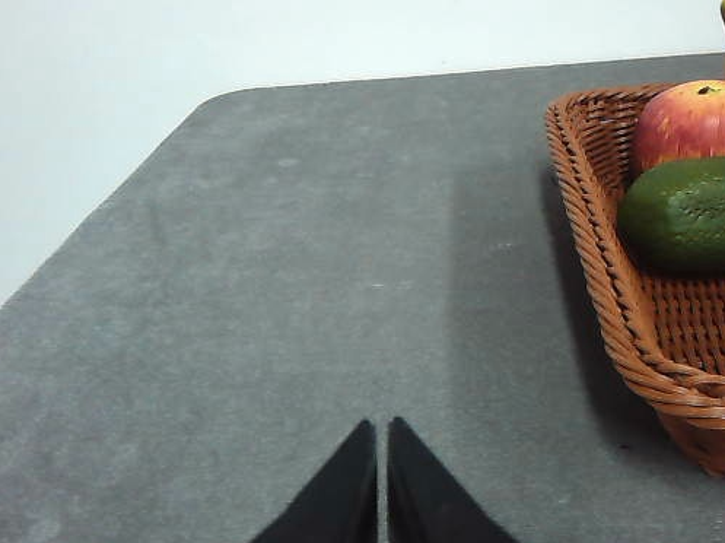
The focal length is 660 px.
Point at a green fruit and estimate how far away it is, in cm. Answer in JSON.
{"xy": [708, 213], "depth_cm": 32.8}
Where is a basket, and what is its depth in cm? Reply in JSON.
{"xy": [684, 337], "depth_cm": 31.9}
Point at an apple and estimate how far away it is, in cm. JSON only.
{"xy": [703, 117], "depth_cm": 36.8}
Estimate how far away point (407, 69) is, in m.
0.765
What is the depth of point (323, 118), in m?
0.702
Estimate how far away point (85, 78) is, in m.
0.781
